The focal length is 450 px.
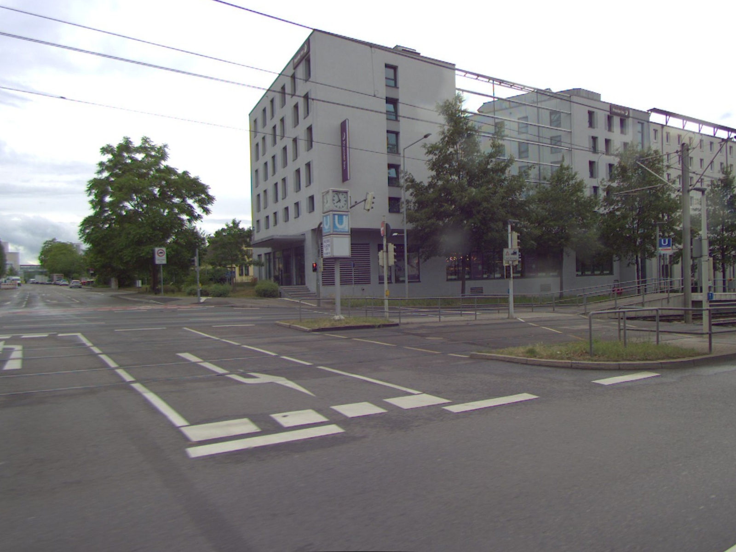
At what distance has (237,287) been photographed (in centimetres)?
3882

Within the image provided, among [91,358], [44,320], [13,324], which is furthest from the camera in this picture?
[44,320]

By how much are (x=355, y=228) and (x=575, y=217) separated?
1998 cm

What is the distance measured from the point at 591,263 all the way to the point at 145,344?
57.2m

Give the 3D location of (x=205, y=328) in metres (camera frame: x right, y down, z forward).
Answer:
(-5.16, 1.60, 14.30)

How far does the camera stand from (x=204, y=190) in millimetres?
46578

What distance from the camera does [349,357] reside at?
919 cm

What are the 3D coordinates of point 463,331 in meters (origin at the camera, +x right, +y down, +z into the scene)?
(2.90, 1.62, 13.71)

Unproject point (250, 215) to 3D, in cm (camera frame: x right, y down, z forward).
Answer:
(-1432, -708, 5508)

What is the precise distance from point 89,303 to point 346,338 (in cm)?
2315

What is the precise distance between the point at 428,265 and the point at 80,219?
32030 millimetres

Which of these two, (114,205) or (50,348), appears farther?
(114,205)

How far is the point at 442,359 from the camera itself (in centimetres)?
869

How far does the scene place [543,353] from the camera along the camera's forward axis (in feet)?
28.2

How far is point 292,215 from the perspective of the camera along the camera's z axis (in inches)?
1653

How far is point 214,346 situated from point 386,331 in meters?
5.15

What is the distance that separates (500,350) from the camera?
9.21 metres

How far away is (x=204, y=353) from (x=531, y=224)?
1514 inches

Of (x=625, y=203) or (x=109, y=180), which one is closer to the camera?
(x=109, y=180)

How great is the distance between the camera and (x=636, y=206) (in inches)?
1830

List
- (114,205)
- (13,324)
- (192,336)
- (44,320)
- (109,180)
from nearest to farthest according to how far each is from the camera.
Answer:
(192,336)
(13,324)
(44,320)
(114,205)
(109,180)

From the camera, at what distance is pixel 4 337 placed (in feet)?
38.8
